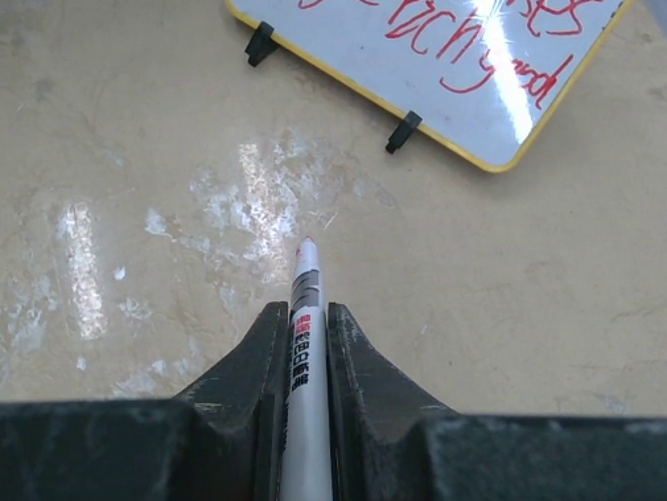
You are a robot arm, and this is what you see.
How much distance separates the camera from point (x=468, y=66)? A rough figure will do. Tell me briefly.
The camera is separated from point (x=468, y=66) by 43 cm.

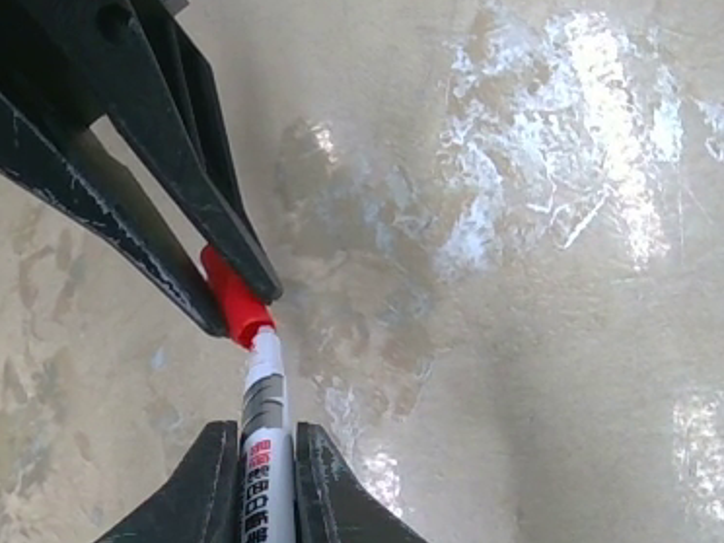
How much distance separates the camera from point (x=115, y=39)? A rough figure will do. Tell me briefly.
The camera is separated from point (x=115, y=39) by 17 cm.

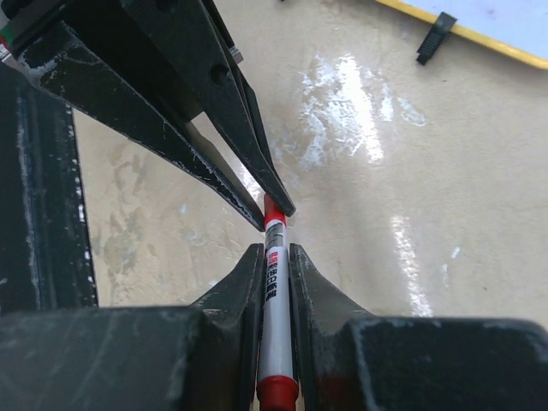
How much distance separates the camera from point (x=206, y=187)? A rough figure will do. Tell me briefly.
The camera is separated from point (x=206, y=187) by 31 cm.

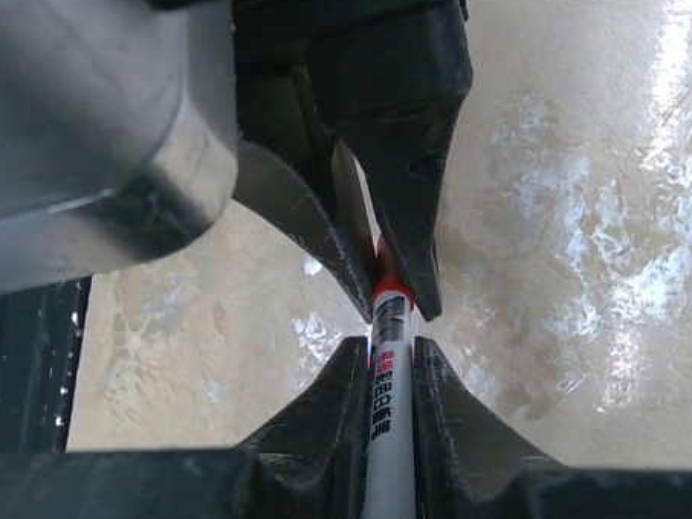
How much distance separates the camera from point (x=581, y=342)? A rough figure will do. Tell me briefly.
The camera is separated from point (x=581, y=342) by 21 cm.

